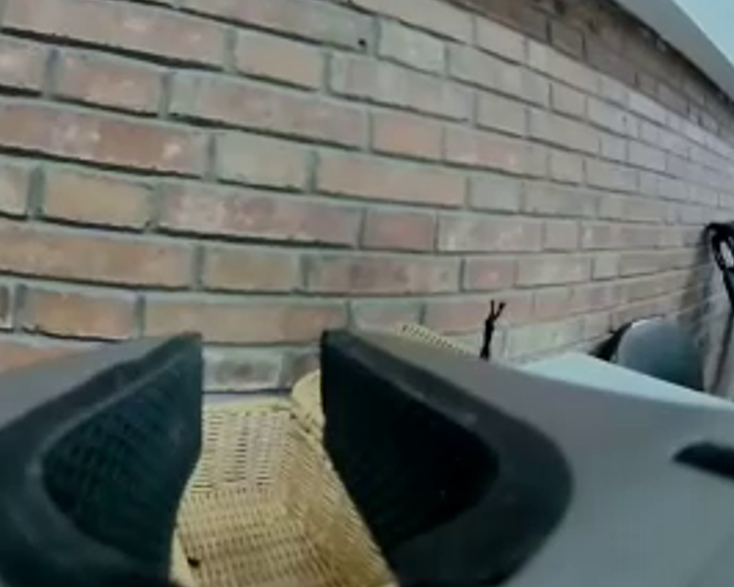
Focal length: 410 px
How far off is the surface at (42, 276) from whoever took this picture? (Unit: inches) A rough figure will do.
approximately 13 inches
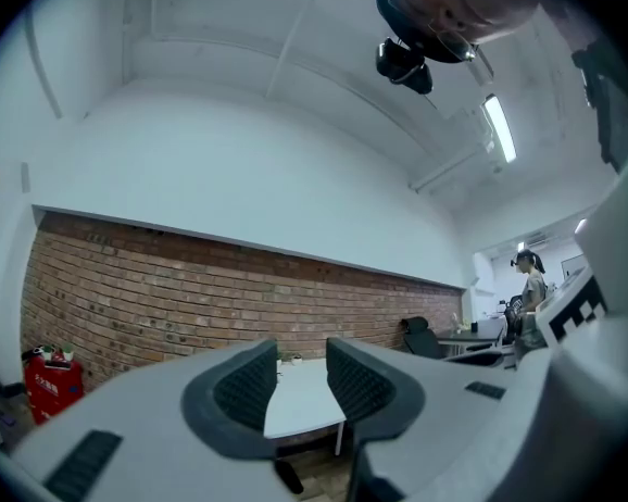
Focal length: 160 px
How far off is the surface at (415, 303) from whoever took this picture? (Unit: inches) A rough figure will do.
approximately 64 inches
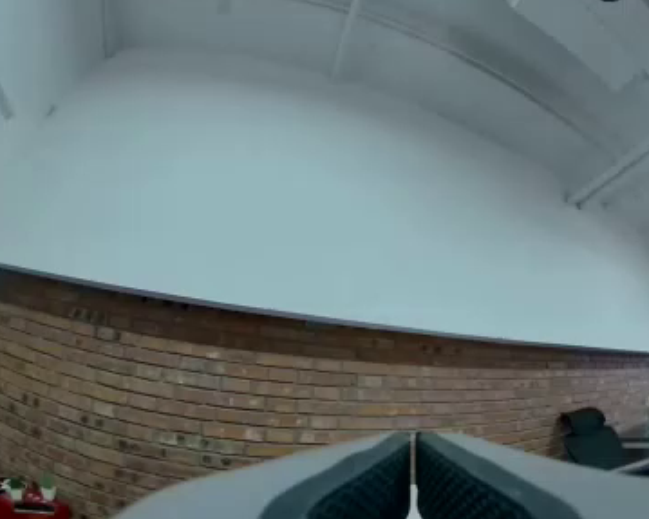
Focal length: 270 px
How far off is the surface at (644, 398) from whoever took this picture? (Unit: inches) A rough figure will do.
approximately 43 inches
